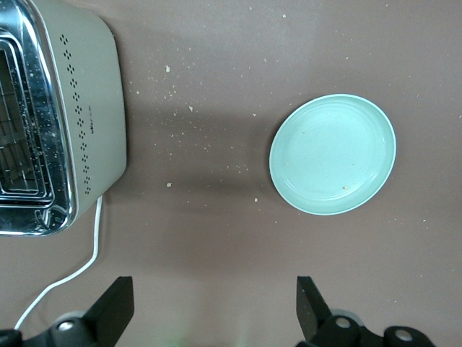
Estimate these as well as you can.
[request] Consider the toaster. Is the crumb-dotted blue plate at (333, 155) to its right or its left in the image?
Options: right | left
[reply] right
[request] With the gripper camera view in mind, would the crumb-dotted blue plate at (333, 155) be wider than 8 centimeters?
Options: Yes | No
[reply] Yes
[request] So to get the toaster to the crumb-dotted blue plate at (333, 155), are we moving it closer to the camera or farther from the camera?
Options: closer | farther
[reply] farther
